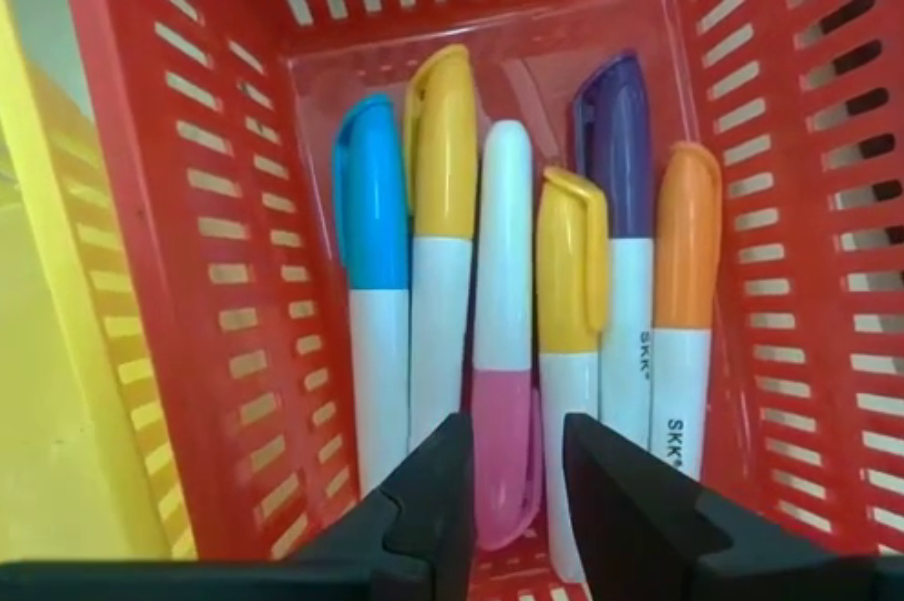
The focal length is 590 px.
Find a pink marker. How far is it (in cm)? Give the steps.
Location: (503, 328)
Edge pixels: (496, 123), (509, 543)
Size in the image = √((509 - 496)² + (543 - 123)²) = 420 px
True size ≈ 8.5 cm
Depth = focal length × true size / size in the image = 590 × 8.5 / 420 = 11.9 cm
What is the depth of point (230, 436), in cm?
8.2
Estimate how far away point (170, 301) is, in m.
0.075
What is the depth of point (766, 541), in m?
0.061
